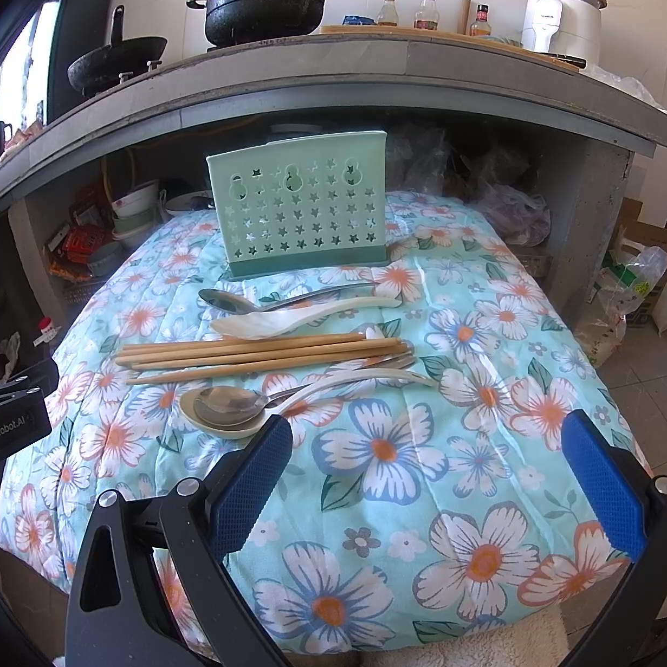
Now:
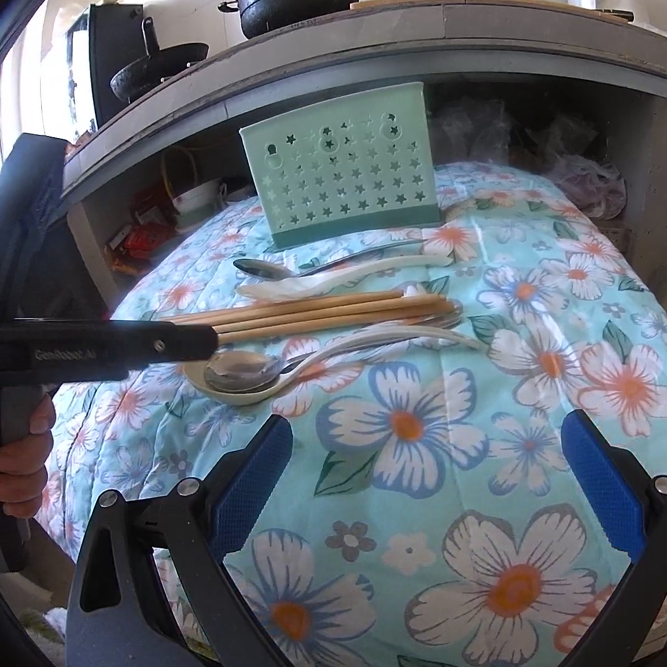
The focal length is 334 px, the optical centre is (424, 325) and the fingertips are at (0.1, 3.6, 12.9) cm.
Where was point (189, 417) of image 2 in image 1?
[186, 451]
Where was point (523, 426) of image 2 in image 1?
[471, 446]
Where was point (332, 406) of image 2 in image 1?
[323, 437]
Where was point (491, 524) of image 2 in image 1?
[460, 518]
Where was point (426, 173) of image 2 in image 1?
[379, 217]
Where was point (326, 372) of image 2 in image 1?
[309, 407]
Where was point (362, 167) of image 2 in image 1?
[321, 207]
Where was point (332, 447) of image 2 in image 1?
[328, 472]
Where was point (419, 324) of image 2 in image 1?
[381, 364]
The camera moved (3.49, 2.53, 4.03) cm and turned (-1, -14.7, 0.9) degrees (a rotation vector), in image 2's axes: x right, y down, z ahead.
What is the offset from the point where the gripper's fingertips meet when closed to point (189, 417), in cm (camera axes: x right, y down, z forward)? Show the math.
Same point in image 1: (186, 451)
Lens distortion: large, but it mostly cancels out here
Without the rotation = (186, 451) rotated by (1, 14.7, -0.9) degrees = (300, 431)
Shift in x = 300 − 189 = 111 px
Pixels from centre = 300 − 424 = -124 px
Depth = (focal length × move right − pixels from centre × move ahead) / shift = (334 × 3.49 − (-124) × 4.03) / 111 = (1165.66 − (-499.72)) / 111 = 1665.38 / 111 = 15.0 cm
Right of the camera ≈ -13.4 cm
Down from the camera ≈ 5.3 cm
Offset = (right, down, depth) − fingertips = (-13.4, 5.3, 15.0) − (0.1, 3.6, 12.9) = (-13.5, 1.7, 2.1) cm
Between the fingers? no
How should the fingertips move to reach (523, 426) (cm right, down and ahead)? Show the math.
Same point in image 1: (471, 446)
Lens distortion: small
Without the rotation = (471, 446) rotated by (1, 14.7, -0.9) degrees = (565, 447)
Shift in x = 565 − 523 = 42 px
Pixels from centre = 565 − 424 = 141 px
Depth = (focal length × move right − pixels from centre × move ahead) / shift = (334 × 3.49 − 141 × 4.03) / 42 = (1165.66 − 568.23) / 42 = 597.43 / 42 = 14.2 cm
Right of the camera ≈ 4.5 cm
Down from the camera ≈ 4.6 cm
Offset = (right, down, depth) − fingertips = (4.5, 4.6, 14.2) − (0.1, 3.6, 12.9) = (4.4, 1.0, 1.3) cm
Between the fingers? maybe
